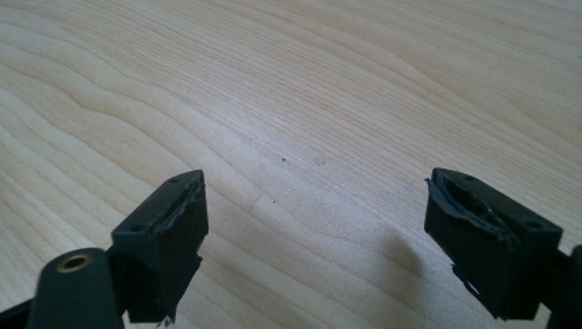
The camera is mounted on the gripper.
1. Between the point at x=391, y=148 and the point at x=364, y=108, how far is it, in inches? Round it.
Roughly 1 inch in a straight line.
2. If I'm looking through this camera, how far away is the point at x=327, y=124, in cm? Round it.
Its depth is about 14 centimetres.
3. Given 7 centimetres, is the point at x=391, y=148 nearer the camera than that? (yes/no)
no
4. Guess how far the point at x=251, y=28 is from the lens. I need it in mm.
That's 185 millimetres.
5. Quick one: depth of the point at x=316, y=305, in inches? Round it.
The camera is 4 inches from the point at x=316, y=305.
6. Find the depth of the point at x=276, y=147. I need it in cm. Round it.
I'd say 14 centimetres.
